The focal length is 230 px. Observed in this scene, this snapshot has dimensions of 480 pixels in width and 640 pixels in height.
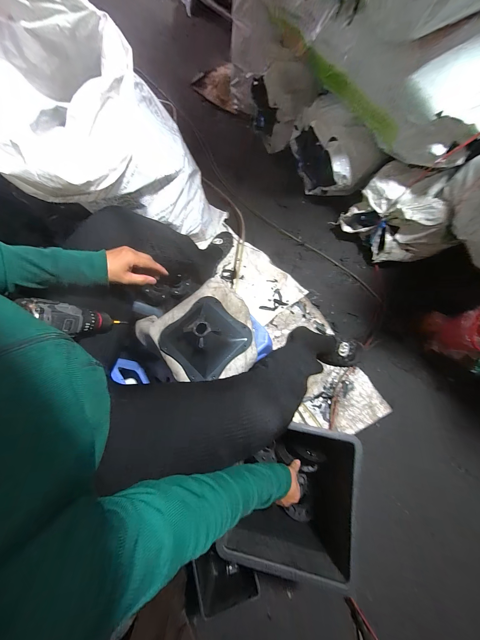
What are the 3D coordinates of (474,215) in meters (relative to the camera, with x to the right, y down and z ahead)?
(0.670, -0.300, 0.658)

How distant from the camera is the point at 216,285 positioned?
639 millimetres

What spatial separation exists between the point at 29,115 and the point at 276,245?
843 millimetres

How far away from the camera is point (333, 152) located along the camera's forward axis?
2.954ft

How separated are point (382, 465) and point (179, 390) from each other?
2.514 ft

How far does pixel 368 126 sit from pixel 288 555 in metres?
1.235

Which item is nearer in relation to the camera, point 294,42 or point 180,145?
point 180,145

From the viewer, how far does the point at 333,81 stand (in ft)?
2.777

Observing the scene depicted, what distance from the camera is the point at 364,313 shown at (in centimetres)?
88.3

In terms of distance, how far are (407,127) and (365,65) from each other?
0.249 meters

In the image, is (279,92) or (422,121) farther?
(279,92)

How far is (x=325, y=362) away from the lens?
810mm

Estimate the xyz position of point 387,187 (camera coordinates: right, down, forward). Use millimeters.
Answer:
(513, -462, 802)

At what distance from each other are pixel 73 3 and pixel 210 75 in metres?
1.540

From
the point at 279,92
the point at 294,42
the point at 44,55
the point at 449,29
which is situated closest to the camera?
the point at 449,29

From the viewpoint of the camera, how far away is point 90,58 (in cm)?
62.0

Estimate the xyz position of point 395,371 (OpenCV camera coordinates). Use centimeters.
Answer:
(56.1, 18.7, 83.2)

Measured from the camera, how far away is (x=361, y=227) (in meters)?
0.927

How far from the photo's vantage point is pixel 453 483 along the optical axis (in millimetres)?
758

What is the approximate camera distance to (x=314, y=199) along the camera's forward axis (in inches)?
43.00

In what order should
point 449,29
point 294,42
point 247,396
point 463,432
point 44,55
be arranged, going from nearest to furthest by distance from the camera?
point 247,396 → point 449,29 → point 44,55 → point 463,432 → point 294,42

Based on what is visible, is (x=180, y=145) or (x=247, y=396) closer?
(x=247, y=396)

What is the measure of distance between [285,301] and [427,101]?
2.113 feet
